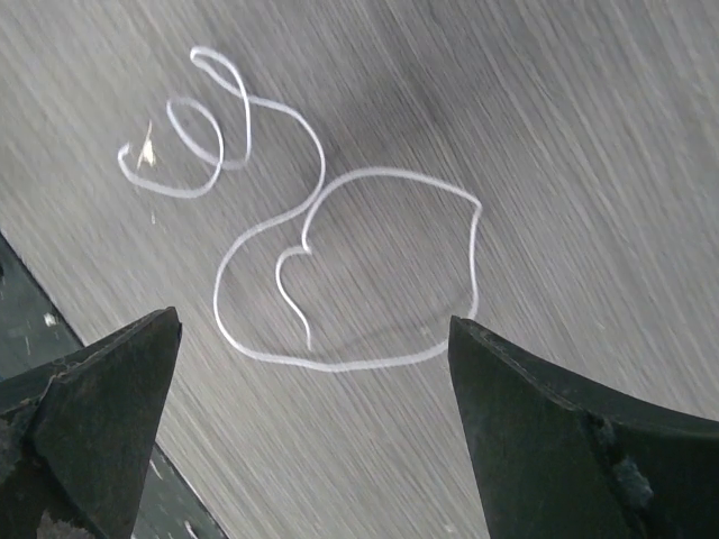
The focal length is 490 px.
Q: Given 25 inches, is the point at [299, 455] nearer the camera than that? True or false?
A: true
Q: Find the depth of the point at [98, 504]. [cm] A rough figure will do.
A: 9 centimetres
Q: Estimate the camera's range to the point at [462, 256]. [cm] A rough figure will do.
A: 24 centimetres
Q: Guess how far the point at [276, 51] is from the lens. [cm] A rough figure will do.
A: 22 centimetres
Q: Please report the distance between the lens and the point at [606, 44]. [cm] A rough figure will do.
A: 21 centimetres
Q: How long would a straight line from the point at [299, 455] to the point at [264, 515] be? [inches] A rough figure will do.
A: 2 inches
